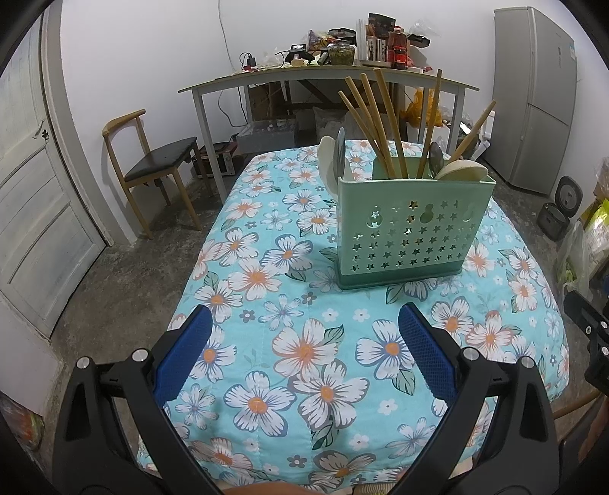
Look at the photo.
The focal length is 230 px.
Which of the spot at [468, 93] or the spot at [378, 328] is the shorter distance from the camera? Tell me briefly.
the spot at [378, 328]
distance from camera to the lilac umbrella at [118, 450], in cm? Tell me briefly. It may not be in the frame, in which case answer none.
none
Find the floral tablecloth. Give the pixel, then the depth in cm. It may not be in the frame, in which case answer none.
[266, 304], 27.3 cm
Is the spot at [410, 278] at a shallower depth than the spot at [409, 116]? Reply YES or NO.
YES
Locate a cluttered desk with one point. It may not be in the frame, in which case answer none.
[327, 76]
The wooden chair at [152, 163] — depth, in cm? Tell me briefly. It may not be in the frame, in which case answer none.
Close to 94.6 cm.
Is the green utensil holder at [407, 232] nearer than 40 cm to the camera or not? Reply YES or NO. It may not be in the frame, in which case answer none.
YES
